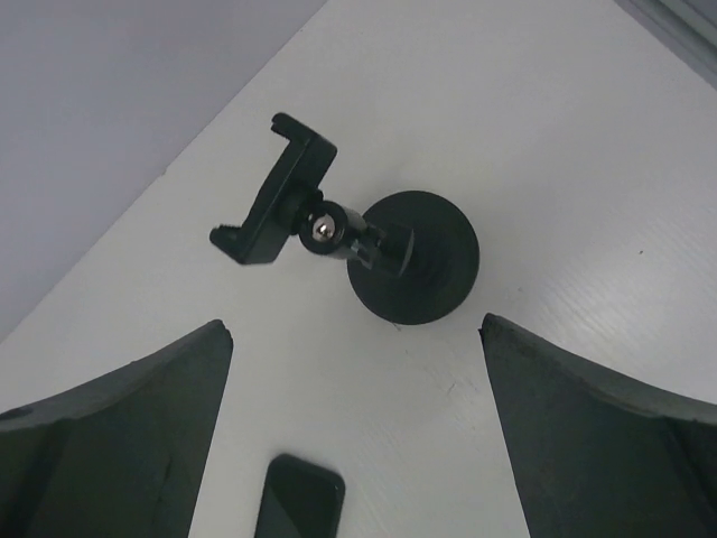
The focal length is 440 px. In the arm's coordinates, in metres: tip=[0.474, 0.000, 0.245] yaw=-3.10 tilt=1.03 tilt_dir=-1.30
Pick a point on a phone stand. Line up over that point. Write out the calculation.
Phone stand: pixel (421, 277)
Going straight down, the gripper lands at: (455, 322)
Error right in the image ≈ -0.024 m
Error up in the image ≈ 0.037 m
Image right, in the arm's axes = (cos(yaw), sin(yaw)) = (cos(-3.10), sin(-3.10)) = (-0.999, -0.042)
Image up, in the arm's axes = (-sin(yaw), cos(yaw)) = (0.042, -0.999)
Move = error right · image right + error up · image up = -0.024 · (-0.999, -0.042) + 0.037 · (0.042, -0.999) = (0.026, -0.036) m
Goal = tip + move = (0.474, 0.000) + (0.026, -0.036) = (0.500, -0.036) m
Distance to move = √(0.026² + (-0.036)²) = 0.044 m
Lined up before the move (within 0.02 m)? 0.044 ≥ 0.02, so no
